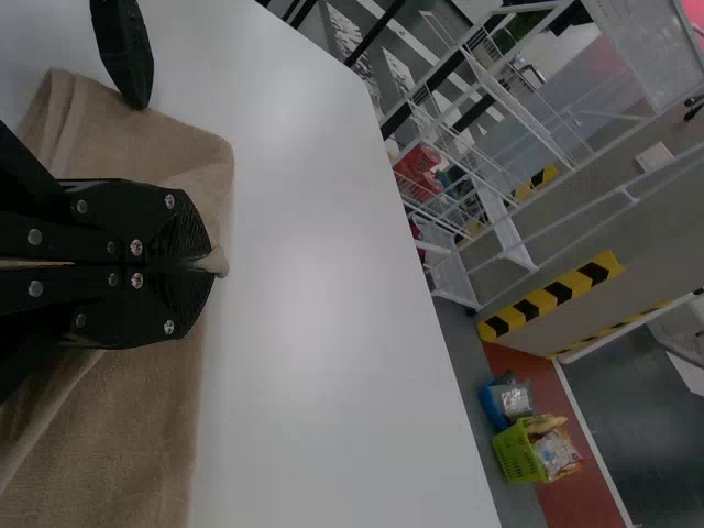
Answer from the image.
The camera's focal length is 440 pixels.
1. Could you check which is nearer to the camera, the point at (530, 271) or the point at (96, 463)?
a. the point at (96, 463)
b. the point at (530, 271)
a. the point at (96, 463)
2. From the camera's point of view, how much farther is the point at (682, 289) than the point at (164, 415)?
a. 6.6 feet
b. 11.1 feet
a. 6.6 feet
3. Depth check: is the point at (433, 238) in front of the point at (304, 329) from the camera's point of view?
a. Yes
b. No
b. No
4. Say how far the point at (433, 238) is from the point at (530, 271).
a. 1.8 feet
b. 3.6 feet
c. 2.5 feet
a. 1.8 feet
